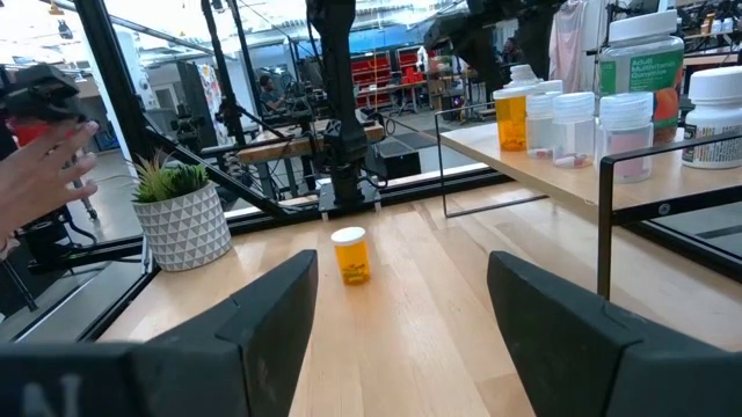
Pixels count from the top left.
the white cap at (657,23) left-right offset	right 24 centimeters
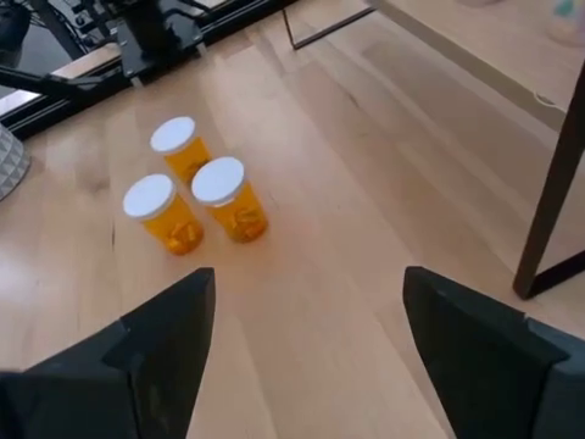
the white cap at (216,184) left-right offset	left 6 centimeters
